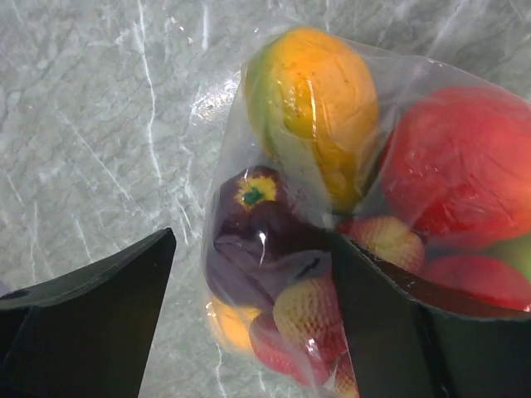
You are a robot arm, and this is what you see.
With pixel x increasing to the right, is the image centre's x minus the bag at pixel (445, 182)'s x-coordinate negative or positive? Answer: negative
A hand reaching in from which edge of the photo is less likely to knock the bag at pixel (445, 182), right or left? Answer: left
